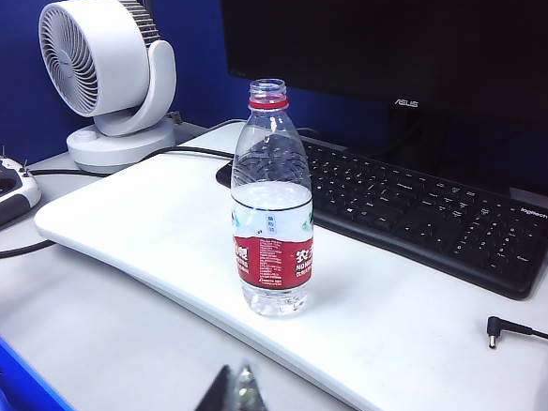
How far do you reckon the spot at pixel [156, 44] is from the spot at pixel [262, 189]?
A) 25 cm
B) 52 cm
B
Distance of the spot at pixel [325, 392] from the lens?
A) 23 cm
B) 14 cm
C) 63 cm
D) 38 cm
D
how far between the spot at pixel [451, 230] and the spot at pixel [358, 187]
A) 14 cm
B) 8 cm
A
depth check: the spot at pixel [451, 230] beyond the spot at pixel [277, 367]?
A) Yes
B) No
A
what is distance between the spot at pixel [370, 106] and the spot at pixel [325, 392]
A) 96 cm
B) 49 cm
B
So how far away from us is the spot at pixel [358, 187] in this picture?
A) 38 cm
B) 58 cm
B
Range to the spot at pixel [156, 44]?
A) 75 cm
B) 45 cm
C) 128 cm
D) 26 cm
A
